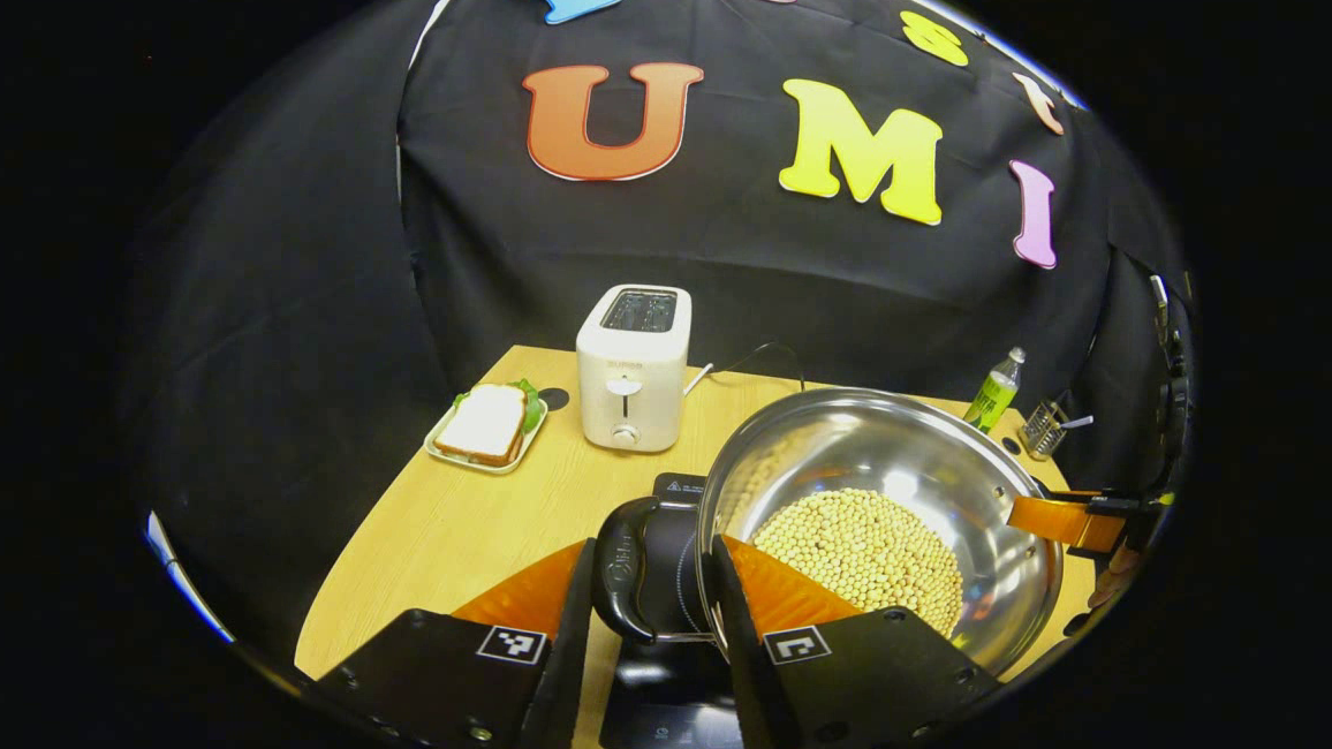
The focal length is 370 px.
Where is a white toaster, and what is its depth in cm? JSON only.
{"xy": [635, 330], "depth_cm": 39.1}
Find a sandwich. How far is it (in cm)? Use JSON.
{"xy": [497, 410], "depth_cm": 41.4}
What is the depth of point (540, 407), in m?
0.471
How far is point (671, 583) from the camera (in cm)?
25.0
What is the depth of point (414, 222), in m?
0.525
